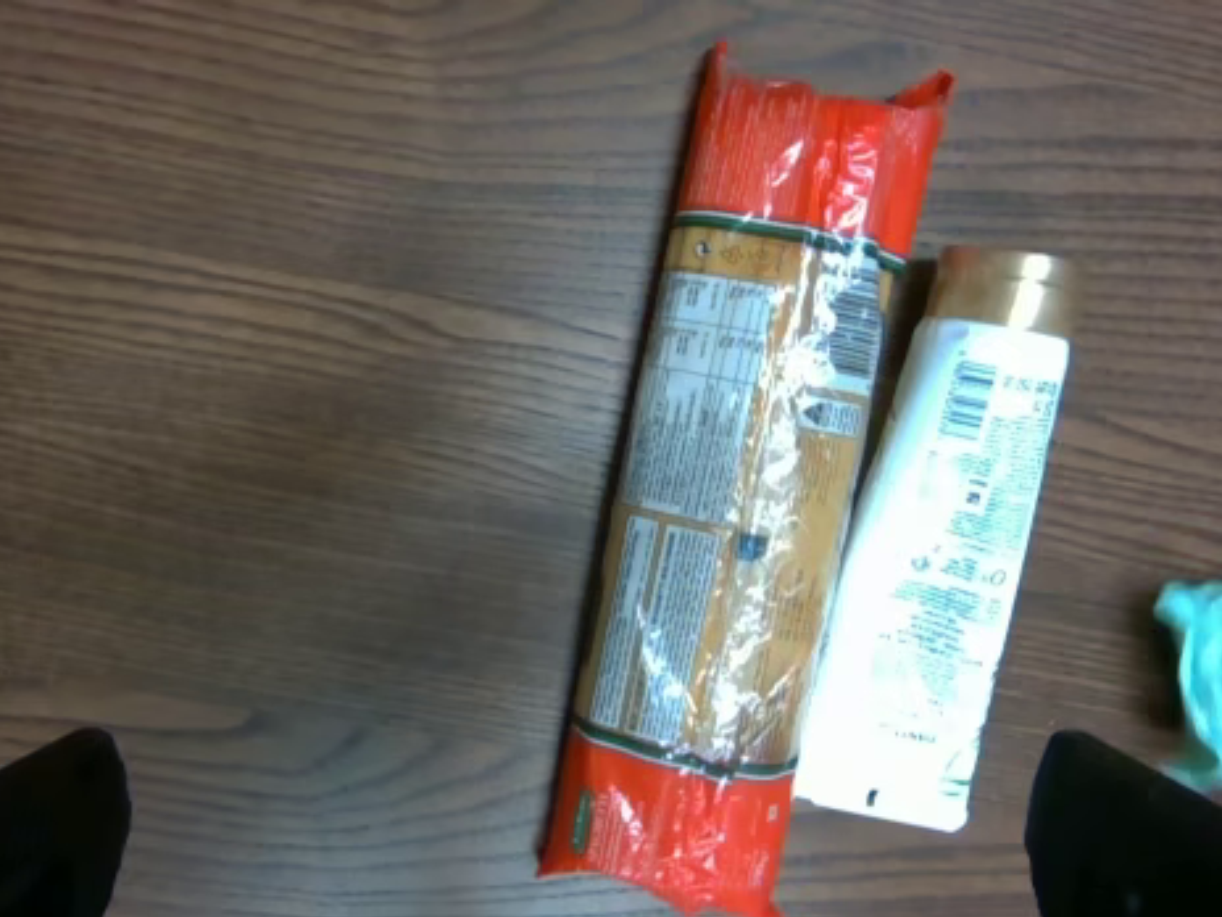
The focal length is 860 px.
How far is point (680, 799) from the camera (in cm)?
29.3
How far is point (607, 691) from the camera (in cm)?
29.9
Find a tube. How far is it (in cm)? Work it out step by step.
Position in the image: (941, 525)
Endpoints: (875, 815), (1003, 252)
Span in pixels = sqrt((1003 - 875)**2 + (815 - 252)**2) = 577 px
True span ~ 21.0 cm
Depth = focal length * true span / span in pixels = 860 * 21.0 / 577 = 31.3 cm
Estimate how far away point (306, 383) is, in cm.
31.3
